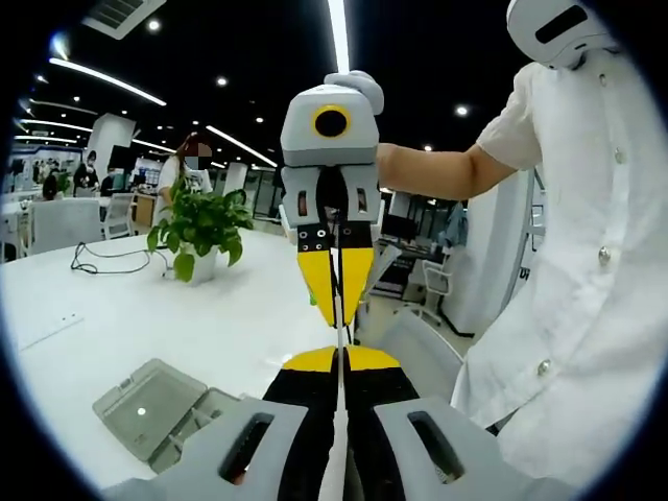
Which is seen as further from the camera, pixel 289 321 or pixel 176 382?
pixel 289 321

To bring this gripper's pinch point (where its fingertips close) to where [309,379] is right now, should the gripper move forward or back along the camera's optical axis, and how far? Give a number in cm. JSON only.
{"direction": "back", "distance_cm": 4.1}

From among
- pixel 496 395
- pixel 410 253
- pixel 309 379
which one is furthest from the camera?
pixel 410 253

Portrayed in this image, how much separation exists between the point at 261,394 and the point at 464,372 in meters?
0.296

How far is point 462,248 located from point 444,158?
99.95 inches

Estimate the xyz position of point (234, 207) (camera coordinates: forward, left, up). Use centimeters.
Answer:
(61.8, 32.4, 12.9)

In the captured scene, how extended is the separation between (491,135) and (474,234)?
239.3cm

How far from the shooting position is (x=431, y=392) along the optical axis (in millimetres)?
223

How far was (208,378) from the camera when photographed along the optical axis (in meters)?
0.267

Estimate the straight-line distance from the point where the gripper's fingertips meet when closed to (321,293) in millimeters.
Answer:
37

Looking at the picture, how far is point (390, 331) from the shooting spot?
0.385 meters

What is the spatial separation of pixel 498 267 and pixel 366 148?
95.44 inches

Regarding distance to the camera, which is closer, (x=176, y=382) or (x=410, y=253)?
(x=176, y=382)

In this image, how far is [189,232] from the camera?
521 millimetres

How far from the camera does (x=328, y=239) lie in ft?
0.465

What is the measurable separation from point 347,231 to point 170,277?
0.693m

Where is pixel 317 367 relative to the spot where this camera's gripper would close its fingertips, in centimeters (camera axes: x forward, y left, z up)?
(-3.1, 1.3, 0.8)

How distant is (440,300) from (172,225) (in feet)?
9.703

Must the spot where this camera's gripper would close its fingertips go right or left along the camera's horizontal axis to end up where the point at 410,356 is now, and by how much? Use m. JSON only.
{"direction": "right", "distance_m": 0.109}

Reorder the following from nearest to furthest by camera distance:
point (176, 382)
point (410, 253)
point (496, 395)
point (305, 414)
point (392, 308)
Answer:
1. point (305, 414)
2. point (496, 395)
3. point (176, 382)
4. point (392, 308)
5. point (410, 253)

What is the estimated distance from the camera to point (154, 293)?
432 millimetres

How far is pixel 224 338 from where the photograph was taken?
38.7 cm

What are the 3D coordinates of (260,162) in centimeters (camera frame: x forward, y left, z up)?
(473.8, 188.2, 207.3)

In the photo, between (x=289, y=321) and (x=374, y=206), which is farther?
(x=289, y=321)

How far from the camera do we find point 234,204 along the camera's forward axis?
2.059ft

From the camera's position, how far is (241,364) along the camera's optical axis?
331 millimetres

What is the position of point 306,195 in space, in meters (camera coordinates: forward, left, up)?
(0.161, 0.025, 0.040)
